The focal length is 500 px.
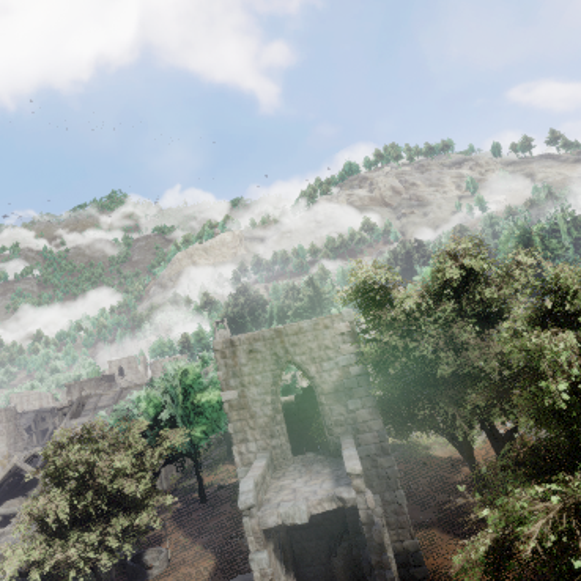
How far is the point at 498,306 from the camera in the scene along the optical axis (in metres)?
21.0

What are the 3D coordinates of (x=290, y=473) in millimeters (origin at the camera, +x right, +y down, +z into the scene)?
(-250, 6627, 20257)

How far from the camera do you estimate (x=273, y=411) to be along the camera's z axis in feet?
71.3

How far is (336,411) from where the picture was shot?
21.6 metres

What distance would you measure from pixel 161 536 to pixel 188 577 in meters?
6.38

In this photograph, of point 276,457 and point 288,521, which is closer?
point 288,521

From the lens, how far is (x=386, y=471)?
21271 millimetres

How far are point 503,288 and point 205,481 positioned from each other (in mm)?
31471

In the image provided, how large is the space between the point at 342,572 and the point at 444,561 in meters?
5.18

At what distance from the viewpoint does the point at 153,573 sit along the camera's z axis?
2495 cm

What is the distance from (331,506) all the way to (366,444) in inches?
202

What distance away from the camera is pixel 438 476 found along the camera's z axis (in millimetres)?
29954

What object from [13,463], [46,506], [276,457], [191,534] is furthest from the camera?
[13,463]

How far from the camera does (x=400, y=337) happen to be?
71.1 feet

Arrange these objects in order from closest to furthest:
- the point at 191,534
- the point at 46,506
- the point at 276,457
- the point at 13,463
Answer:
the point at 46,506
the point at 276,457
the point at 191,534
the point at 13,463

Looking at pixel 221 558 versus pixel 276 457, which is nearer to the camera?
pixel 276 457

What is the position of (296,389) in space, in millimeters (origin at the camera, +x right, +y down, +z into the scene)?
(48, 7750, 42933)

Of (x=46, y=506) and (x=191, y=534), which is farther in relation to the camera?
(x=191, y=534)

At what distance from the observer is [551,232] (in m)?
59.1

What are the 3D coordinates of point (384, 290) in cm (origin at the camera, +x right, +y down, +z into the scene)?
(386, -12, 2314)

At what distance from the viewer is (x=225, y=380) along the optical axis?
2190cm

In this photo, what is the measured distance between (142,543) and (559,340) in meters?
27.4

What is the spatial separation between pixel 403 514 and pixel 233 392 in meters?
7.54
